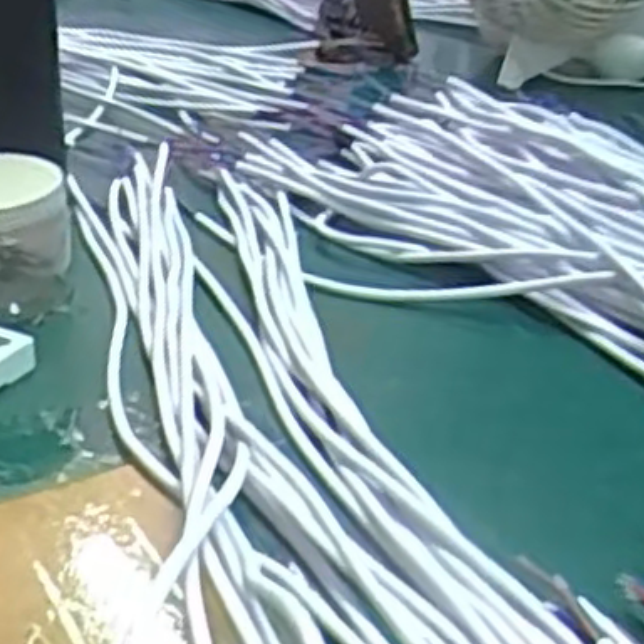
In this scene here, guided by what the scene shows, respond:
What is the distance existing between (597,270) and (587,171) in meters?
0.098

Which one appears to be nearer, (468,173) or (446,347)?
(446,347)

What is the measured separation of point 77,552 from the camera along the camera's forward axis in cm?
43.9

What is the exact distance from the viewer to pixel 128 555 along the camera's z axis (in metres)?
0.437

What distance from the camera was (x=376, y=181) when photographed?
0.721 m

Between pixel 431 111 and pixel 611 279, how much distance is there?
240 millimetres

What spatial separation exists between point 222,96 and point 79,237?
0.932ft

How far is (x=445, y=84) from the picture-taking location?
796mm

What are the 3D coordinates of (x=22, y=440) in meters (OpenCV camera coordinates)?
(-0.134, 0.053, 0.512)

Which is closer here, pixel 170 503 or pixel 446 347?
pixel 170 503

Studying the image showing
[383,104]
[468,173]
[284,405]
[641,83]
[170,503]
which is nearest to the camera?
[170,503]

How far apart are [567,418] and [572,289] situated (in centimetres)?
8.6

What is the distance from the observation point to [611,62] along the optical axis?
3.152 ft

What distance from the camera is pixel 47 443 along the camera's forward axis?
509mm

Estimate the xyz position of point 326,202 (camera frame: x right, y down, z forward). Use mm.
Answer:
(3, -76, 719)

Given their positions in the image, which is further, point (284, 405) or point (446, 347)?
point (446, 347)

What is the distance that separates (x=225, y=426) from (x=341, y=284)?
17.7cm

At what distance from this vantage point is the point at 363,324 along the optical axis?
0.630 meters

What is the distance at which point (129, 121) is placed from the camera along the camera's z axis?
868 mm

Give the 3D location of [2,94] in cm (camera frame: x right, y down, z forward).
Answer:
(-20.1, -14.3, 70.8)

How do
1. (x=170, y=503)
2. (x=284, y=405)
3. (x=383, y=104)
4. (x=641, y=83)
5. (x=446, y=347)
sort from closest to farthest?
(x=170, y=503)
(x=284, y=405)
(x=446, y=347)
(x=383, y=104)
(x=641, y=83)

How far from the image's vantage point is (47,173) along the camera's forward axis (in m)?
0.614

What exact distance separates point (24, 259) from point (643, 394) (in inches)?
13.56
